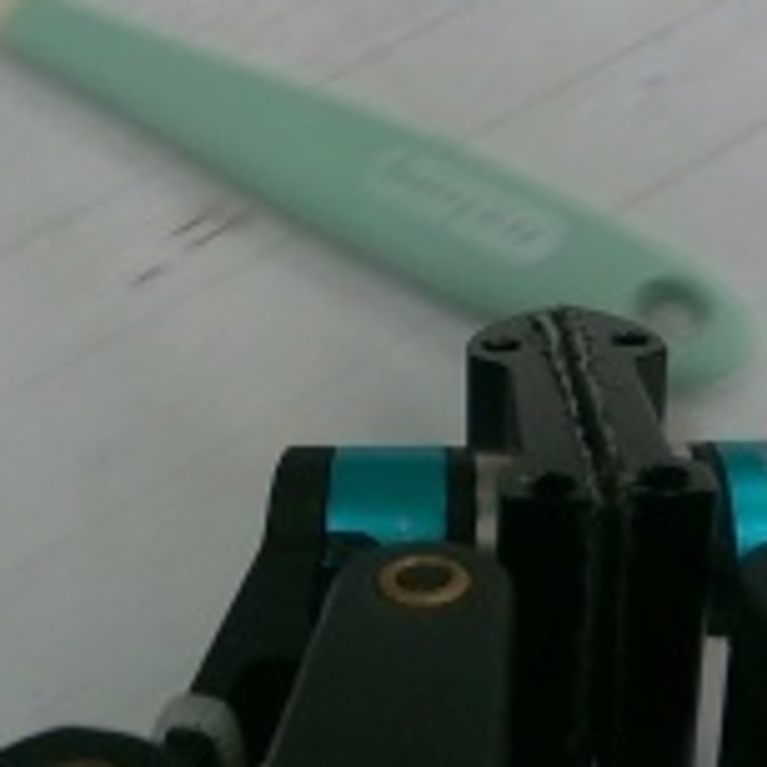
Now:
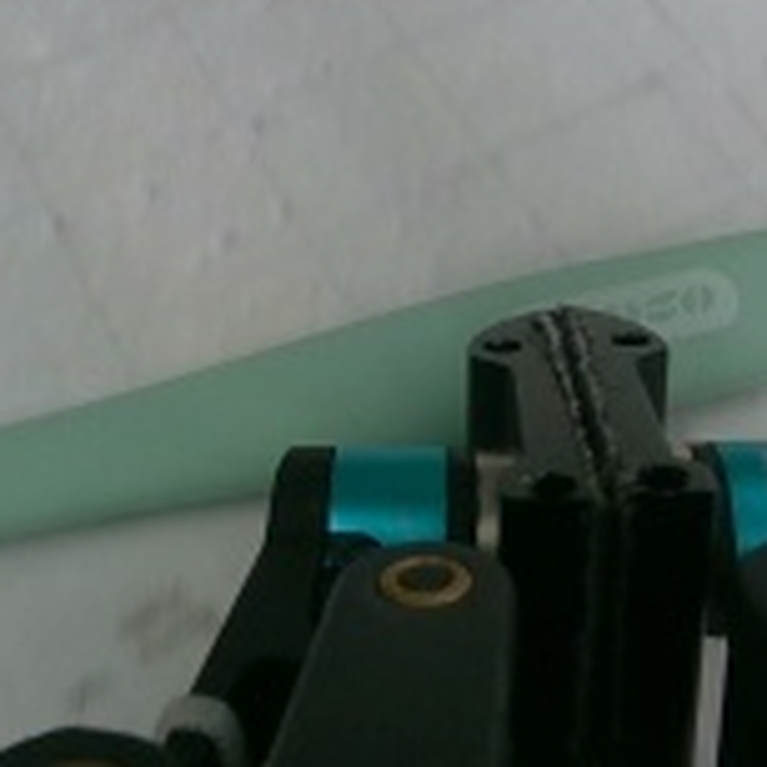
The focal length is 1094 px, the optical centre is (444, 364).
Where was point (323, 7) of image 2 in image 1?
out of view
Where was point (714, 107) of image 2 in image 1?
out of view
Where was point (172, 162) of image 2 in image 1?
out of view
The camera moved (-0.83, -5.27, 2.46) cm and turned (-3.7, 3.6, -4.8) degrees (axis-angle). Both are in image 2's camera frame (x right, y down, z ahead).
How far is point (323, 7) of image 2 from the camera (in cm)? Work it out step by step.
Same point in image 1: out of view, so can't triangulate
Depth by eye ≈ 13.8 cm
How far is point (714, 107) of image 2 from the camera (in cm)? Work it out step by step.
Same point in image 1: out of view, so can't triangulate
Depth by eye ≈ 13.2 cm
